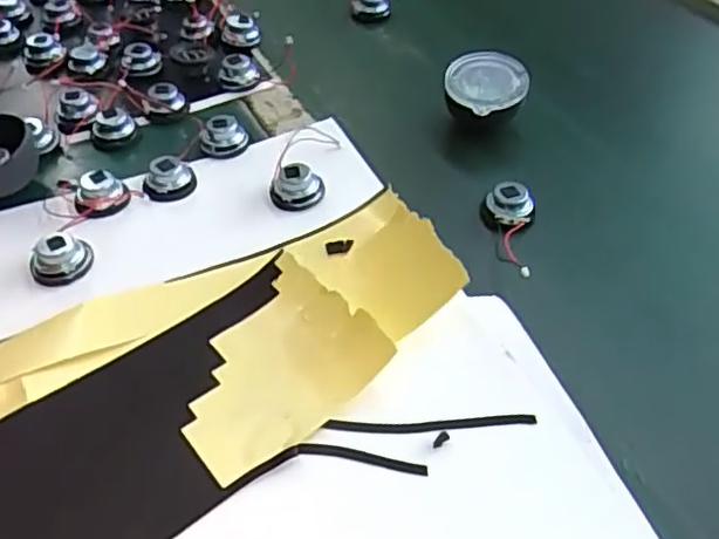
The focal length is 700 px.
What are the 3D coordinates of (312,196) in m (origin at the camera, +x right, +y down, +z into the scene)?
(-0.032, -0.050, 0.475)

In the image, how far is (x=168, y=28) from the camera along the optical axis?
63.7cm

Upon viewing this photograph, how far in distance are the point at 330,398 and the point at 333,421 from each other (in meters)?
0.011

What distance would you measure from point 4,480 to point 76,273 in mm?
139

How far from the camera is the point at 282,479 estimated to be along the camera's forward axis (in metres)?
0.335

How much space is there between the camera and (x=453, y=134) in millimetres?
562

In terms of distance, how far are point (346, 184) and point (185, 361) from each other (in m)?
0.178

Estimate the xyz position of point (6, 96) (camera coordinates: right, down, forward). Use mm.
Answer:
(-295, -144, 587)

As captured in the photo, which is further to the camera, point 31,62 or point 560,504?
point 31,62

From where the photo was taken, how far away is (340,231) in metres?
0.447

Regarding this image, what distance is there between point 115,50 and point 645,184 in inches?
19.41

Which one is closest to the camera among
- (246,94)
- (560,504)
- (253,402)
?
(560,504)

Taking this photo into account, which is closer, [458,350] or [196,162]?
[458,350]

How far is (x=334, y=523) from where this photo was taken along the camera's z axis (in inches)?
12.74

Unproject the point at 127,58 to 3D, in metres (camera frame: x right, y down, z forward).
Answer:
(-0.197, -0.179, 0.594)

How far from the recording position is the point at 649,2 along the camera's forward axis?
2.309 feet

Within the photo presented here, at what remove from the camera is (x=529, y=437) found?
0.347 metres

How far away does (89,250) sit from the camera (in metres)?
0.440

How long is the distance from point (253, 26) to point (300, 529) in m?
0.458

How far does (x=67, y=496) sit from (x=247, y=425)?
3.47 inches

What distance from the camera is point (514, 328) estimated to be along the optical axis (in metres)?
0.392

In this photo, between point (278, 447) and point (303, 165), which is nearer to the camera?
point (278, 447)

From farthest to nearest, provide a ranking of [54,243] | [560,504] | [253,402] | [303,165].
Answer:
[303,165] → [54,243] → [253,402] → [560,504]
